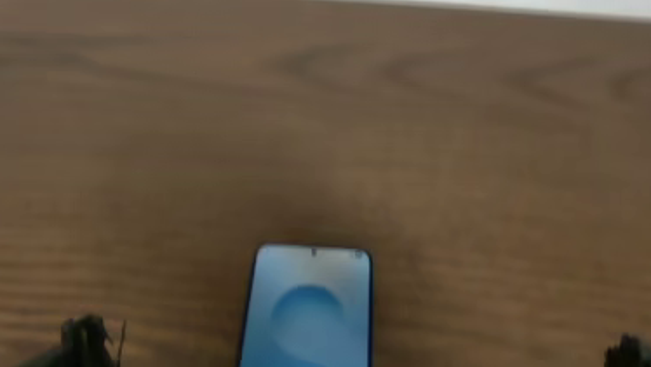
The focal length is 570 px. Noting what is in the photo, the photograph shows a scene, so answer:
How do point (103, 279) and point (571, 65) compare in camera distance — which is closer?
point (103, 279)

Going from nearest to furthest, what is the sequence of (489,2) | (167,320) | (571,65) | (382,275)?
(167,320), (382,275), (571,65), (489,2)

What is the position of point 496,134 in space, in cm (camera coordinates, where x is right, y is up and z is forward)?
(13.7, 3.9, 44.3)

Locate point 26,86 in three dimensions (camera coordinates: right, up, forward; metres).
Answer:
(-0.232, 0.076, 0.450)

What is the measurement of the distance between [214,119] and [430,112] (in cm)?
17.1

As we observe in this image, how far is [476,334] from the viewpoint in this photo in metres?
0.341

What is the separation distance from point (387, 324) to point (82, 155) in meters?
0.244

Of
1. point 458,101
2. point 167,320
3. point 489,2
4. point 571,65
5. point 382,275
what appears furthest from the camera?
point 489,2

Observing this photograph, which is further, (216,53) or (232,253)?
(216,53)

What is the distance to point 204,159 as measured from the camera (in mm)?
414

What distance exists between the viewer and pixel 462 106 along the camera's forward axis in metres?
0.461

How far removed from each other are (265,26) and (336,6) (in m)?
0.075

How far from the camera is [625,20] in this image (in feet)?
1.813

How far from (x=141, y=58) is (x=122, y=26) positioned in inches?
1.87

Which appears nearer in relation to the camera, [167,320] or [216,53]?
[167,320]

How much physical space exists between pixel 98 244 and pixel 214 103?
0.466 feet

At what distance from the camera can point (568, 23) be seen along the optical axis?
0.543 m

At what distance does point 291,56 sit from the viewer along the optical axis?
48.8cm

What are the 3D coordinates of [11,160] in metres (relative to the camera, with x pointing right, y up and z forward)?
(-0.218, 0.016, 0.405)

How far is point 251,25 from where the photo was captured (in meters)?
0.511

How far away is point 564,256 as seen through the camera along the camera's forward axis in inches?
14.86

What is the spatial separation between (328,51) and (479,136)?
0.153m

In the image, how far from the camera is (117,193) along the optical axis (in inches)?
15.44
